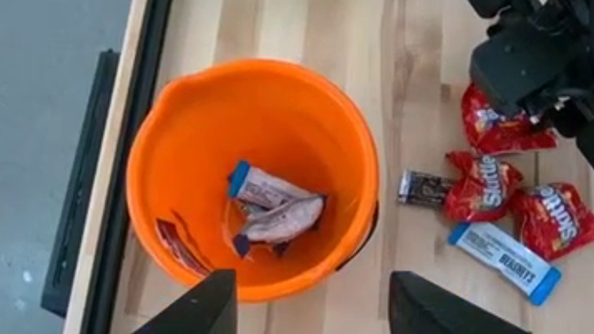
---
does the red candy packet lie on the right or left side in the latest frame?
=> right
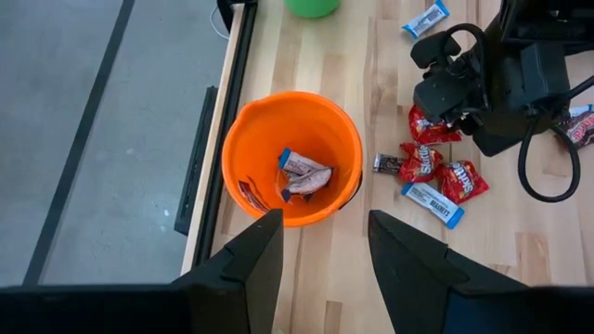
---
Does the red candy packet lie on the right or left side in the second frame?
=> right
